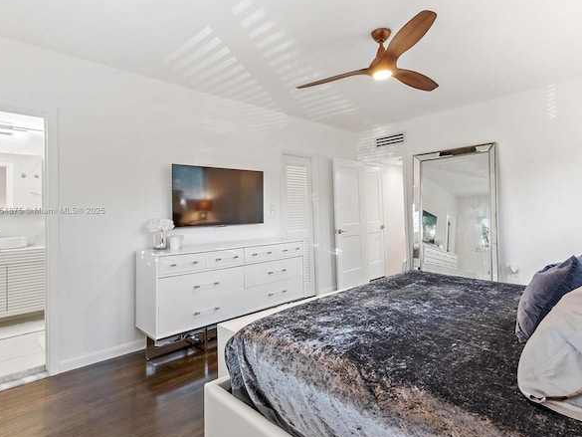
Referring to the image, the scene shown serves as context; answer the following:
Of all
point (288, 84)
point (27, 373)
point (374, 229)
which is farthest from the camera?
point (374, 229)

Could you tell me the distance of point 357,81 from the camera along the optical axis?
3171mm

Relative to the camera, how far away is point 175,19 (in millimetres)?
2125

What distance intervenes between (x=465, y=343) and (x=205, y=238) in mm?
2730

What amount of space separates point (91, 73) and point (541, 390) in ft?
11.4

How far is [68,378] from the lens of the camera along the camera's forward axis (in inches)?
97.0

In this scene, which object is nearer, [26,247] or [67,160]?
[67,160]

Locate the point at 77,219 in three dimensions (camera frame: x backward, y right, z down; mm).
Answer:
(-2672, -1771, 7)

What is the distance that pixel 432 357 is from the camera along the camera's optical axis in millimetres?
1133

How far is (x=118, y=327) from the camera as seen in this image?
113 inches

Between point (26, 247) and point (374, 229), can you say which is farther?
point (374, 229)

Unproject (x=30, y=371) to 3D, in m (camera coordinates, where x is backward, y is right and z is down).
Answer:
(-2.51, -2.00, 1.17)

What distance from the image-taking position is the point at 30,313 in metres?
3.72

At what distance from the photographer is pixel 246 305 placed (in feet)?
10.5

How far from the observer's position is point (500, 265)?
12.2 feet

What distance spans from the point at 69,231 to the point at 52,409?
1.27 metres

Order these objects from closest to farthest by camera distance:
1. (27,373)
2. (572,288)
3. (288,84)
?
(572,288) < (27,373) < (288,84)

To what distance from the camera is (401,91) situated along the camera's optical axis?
3470 mm

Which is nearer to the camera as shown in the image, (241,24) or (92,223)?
(241,24)

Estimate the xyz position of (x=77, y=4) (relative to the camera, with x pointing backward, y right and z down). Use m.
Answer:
(-1.97, -1.33, -1.33)

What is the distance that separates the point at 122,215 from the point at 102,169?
1.41 feet

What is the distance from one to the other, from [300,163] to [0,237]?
3.75 meters

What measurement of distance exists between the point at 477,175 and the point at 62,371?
15.3 ft
